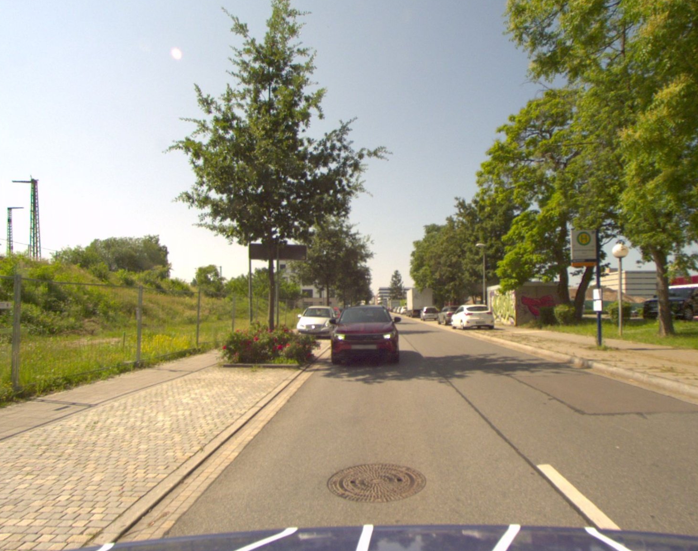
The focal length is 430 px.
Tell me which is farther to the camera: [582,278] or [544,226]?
[582,278]

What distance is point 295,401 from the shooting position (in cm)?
762

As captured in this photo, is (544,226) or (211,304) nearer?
(544,226)

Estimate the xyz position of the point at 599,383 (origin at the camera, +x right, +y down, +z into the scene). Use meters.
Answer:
(4.92, 2.11, 8.09)

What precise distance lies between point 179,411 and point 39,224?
6003 cm

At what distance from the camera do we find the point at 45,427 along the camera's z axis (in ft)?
19.7

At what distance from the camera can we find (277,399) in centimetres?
777

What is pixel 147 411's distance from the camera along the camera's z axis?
6850 millimetres

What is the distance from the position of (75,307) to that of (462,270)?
30.9m

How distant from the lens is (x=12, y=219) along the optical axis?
7184 centimetres

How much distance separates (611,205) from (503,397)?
1385 centimetres

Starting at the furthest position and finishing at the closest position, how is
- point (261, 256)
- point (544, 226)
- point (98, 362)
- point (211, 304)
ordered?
point (211, 304), point (544, 226), point (261, 256), point (98, 362)

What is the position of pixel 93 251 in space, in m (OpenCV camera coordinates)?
(-37.40, -3.40, 66.26)

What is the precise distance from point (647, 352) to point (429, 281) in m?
38.6

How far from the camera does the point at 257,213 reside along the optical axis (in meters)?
11.2

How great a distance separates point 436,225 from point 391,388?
153 ft

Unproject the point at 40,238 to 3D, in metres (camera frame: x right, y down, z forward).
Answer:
(-37.29, -4.30, 55.03)

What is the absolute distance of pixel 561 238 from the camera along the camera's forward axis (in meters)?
24.7

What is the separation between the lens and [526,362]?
11.4 metres

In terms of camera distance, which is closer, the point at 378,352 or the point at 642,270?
the point at 378,352

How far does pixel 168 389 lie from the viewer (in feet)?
28.0

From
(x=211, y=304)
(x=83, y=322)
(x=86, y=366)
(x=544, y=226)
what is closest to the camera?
(x=86, y=366)

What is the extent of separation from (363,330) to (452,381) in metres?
3.03
